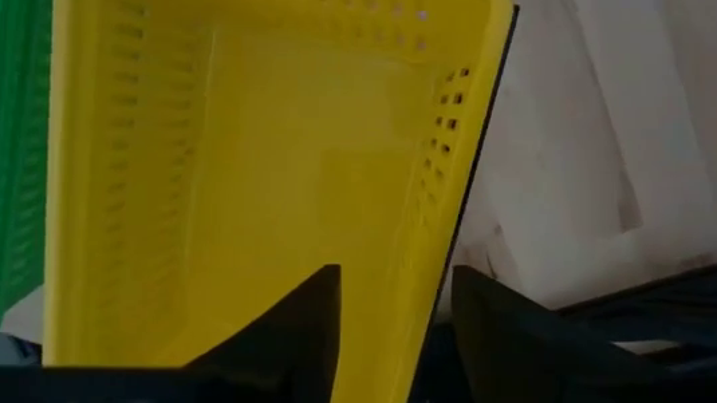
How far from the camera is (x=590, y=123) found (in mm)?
296

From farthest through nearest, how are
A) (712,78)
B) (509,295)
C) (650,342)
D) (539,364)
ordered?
(650,342)
(712,78)
(509,295)
(539,364)

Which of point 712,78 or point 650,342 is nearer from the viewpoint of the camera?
point 712,78

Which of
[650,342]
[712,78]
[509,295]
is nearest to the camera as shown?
[509,295]

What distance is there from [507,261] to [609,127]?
0.382ft

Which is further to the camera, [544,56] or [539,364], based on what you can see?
[544,56]

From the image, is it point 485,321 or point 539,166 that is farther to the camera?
point 539,166

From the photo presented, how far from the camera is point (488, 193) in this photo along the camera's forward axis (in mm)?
316

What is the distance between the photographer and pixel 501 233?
320 millimetres

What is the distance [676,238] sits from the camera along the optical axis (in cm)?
29.8

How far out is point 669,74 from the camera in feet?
0.921

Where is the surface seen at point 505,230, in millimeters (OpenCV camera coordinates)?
(109, 22, 319)

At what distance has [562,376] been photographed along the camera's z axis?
60mm

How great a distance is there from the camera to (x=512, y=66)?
0.978 ft

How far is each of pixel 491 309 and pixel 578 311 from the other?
0.278 m

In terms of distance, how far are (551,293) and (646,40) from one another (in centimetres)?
18.4

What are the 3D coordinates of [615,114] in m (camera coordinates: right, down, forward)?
(0.175, -0.059, 0.291)

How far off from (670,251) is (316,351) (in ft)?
1.058

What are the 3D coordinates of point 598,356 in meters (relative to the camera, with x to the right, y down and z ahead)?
(0.035, 0.023, 0.062)

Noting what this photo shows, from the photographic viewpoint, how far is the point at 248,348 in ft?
0.210

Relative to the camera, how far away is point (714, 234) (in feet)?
0.961

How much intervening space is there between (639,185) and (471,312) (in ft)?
0.883

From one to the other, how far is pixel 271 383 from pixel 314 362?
17 mm
